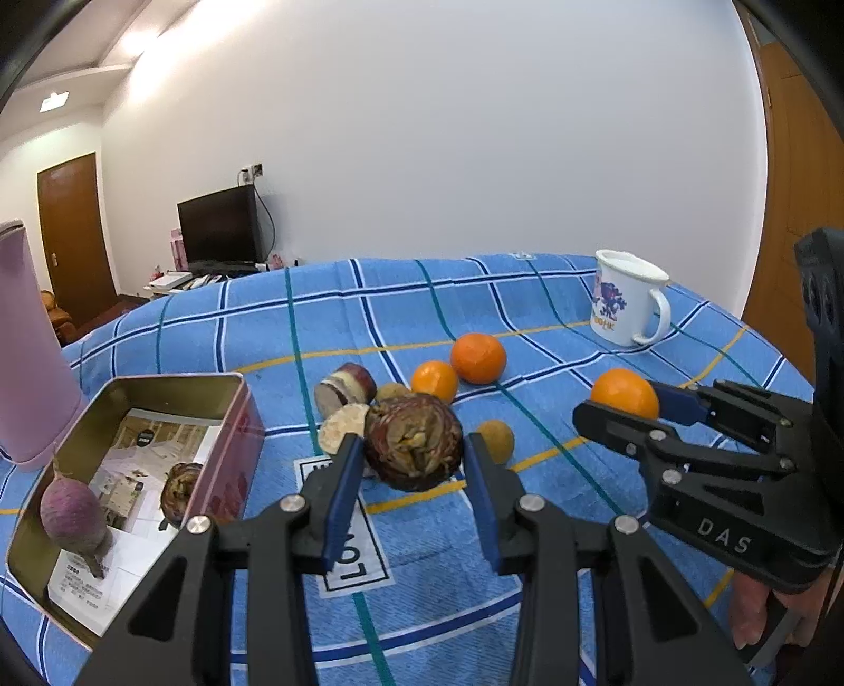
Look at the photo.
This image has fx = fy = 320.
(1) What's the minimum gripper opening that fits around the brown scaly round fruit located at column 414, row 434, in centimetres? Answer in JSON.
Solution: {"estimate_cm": 3.6}
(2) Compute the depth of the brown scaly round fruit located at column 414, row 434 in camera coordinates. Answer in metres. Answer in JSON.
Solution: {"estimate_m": 0.112}
